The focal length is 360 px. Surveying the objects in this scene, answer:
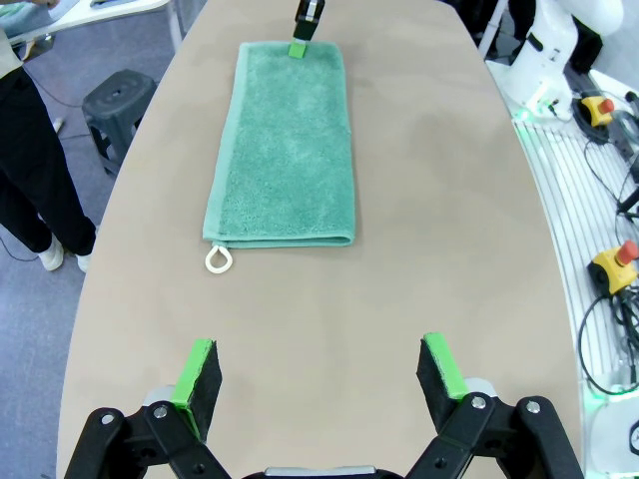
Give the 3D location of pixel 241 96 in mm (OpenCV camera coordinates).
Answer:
(-114, -223, 500)

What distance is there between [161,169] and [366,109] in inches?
12.03

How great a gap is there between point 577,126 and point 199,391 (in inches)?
41.35

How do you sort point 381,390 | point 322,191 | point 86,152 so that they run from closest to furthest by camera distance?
point 381,390, point 322,191, point 86,152

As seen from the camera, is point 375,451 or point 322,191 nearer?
point 375,451

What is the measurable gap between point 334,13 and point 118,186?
21.95 inches

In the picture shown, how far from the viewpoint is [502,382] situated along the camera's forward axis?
340 millimetres

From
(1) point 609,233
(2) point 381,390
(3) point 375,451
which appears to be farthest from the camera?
(1) point 609,233

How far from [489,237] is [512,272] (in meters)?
0.054

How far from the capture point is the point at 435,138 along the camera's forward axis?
0.493m

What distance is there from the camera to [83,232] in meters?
1.133

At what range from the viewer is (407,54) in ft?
1.945

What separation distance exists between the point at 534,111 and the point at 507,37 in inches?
75.37

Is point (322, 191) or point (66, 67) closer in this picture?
point (322, 191)

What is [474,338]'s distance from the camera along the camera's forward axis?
36.2 centimetres

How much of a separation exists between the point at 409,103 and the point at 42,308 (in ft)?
5.059

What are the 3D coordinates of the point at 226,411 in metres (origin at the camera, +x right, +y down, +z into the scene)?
(-0.088, 0.159, 0.316)

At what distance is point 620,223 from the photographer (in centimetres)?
63.5

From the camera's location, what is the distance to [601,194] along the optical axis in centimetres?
66.7

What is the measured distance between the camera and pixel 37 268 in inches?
50.08

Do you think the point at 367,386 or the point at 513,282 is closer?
the point at 367,386

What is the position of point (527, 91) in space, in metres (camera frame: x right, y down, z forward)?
(0.506, -0.373, 0.714)

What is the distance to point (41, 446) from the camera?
36.97 inches
